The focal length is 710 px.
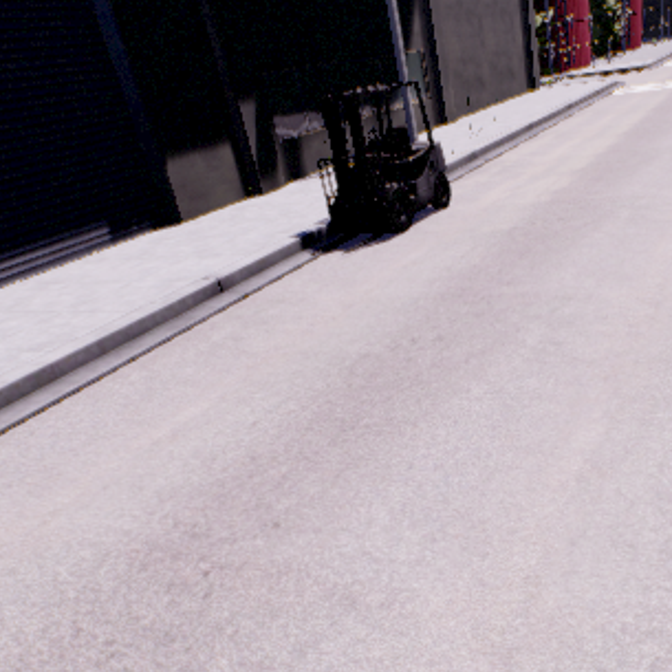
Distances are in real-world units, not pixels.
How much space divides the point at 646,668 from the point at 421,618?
3.94 feet

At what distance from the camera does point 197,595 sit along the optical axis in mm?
4279

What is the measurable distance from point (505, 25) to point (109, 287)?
2595 cm

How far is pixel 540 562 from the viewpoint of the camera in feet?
12.3

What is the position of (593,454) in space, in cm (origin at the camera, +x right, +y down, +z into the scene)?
(181, 83, 465)

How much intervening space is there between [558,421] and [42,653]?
3.67 metres

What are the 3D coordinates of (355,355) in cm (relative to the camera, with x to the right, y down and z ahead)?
(25, 24, 744)

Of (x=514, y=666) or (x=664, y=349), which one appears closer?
(x=514, y=666)

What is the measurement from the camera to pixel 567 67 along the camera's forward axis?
4791cm

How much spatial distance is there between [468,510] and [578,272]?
5.04m

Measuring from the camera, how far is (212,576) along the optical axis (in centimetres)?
443

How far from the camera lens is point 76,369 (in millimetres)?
8629

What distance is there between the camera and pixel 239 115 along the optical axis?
1686 cm

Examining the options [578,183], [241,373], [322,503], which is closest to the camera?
[322,503]

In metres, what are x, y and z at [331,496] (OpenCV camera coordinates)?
(-0.01, 1.15, 4.97)

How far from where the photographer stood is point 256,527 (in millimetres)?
4824

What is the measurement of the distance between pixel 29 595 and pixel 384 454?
247 centimetres

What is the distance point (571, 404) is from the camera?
541 centimetres

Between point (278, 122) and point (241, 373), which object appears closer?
point (241, 373)

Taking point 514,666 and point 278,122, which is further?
point 278,122

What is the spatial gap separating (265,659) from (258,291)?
7.34 m

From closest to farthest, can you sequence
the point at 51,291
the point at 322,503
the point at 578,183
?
the point at 322,503 < the point at 51,291 < the point at 578,183

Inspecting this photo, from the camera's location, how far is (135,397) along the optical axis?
7639mm
